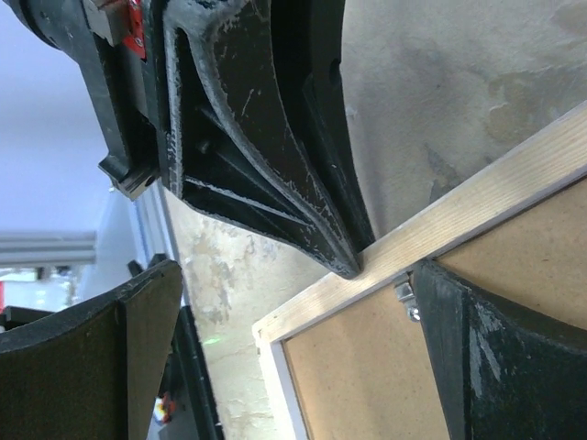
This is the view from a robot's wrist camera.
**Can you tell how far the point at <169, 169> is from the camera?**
The camera is 142 mm from the point at <169, 169>.

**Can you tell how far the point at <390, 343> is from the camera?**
The camera is 167 mm from the point at <390, 343>.

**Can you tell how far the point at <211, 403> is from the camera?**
The camera is 326 mm from the point at <211, 403>.

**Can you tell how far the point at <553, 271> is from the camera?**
The camera is 118 mm from the point at <553, 271>.

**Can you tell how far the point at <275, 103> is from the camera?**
The camera is 109 mm from the point at <275, 103>.

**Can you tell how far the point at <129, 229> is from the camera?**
The camera is 498 mm from the point at <129, 229>.

